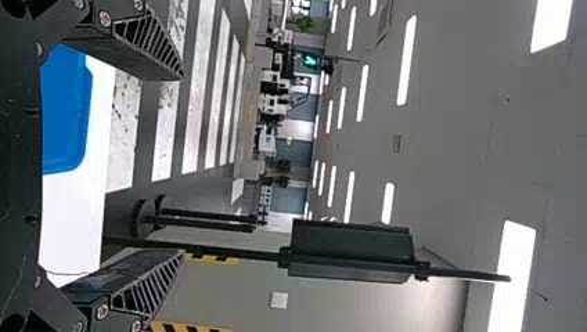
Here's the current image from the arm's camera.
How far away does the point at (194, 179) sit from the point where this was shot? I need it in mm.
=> 3542 millimetres
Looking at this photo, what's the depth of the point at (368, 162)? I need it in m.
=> 5.514 metres
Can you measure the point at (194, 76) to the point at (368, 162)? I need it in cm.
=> 348.4 centimetres
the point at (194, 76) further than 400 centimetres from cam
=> No
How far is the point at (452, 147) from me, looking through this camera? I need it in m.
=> 2.906 metres
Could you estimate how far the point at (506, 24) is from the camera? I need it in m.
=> 2.360 metres
